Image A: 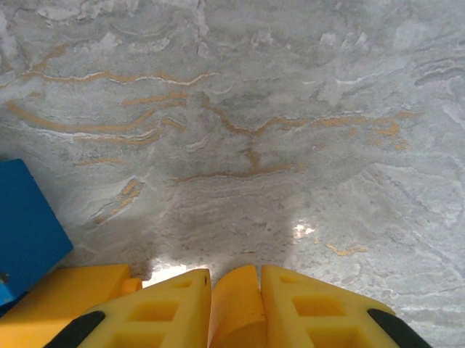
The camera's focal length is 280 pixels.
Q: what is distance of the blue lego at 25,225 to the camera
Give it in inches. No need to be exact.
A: 4
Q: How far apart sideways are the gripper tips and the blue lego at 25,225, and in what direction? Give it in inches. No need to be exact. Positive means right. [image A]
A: -3
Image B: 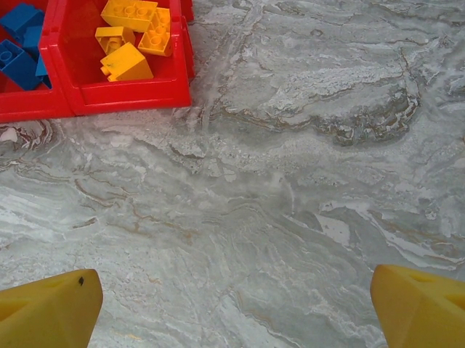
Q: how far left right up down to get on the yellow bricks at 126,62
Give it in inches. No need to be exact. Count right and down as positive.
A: [-4, -2]
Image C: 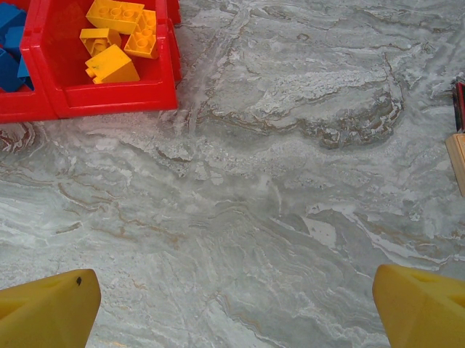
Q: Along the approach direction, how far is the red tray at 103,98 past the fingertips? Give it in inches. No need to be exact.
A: 8
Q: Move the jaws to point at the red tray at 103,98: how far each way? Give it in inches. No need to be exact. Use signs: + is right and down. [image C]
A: [-5, -1]
